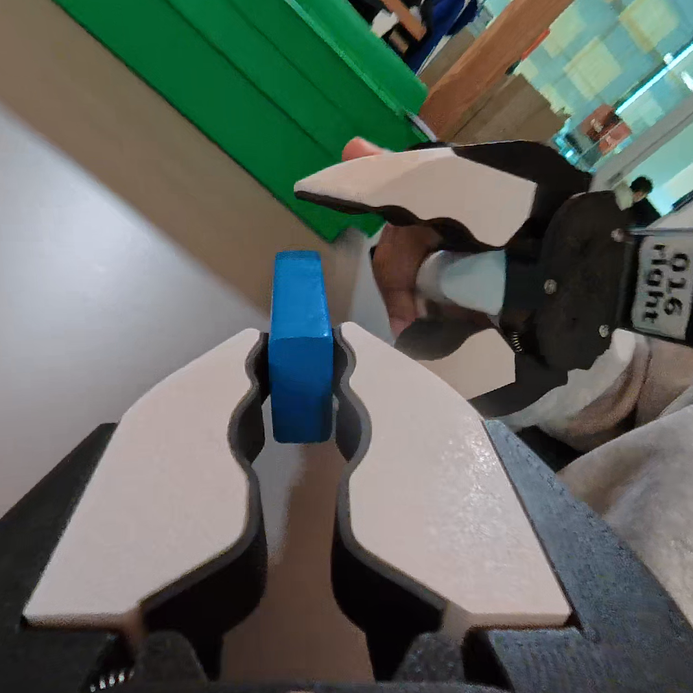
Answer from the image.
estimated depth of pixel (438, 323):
8.8 inches
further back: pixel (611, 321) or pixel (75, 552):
pixel (611, 321)
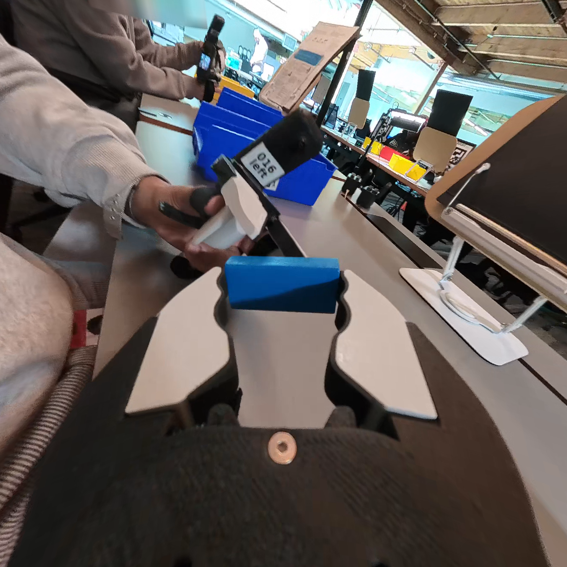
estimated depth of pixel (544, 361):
17.1 inches
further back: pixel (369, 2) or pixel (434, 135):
pixel (434, 135)
